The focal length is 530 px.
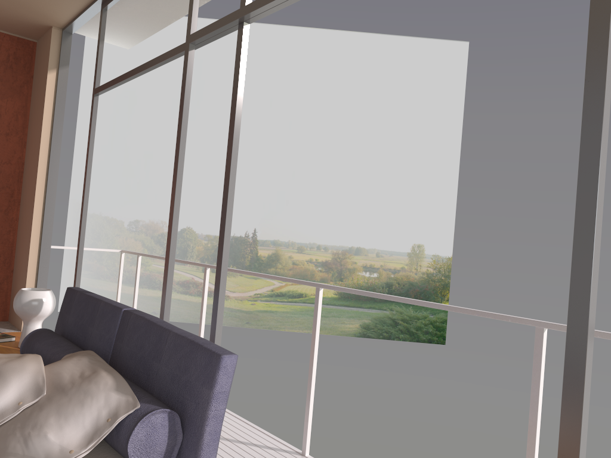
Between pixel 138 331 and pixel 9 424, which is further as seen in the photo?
pixel 138 331

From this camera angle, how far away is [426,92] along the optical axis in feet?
72.5

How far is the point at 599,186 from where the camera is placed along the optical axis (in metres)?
1.24

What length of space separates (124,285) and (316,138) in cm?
1000

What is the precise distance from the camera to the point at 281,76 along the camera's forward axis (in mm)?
22081

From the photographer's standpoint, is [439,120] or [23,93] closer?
[23,93]

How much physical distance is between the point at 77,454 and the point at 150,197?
21205 mm

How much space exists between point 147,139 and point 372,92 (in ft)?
31.4

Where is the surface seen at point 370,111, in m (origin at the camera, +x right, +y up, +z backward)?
(2.73, 4.92, -22.08)

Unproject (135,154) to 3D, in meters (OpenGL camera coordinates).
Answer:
(-7.07, 3.08, -21.95)

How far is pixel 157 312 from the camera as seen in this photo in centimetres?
2176

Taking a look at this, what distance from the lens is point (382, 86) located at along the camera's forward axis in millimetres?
22110

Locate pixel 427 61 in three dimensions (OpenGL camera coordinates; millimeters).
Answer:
(5109, 7032, -22153)

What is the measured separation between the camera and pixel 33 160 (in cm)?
514

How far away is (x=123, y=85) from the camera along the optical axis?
72.3 ft

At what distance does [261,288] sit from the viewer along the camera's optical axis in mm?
21820

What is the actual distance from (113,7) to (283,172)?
17.5m

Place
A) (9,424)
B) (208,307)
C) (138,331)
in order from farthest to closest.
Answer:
1. (208,307)
2. (138,331)
3. (9,424)

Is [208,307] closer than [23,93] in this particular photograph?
No

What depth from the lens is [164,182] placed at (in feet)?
71.9

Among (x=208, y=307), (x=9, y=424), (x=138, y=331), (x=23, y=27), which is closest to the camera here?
(x=9, y=424)

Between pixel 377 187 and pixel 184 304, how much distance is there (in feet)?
30.6

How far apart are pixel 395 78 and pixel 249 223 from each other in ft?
28.3
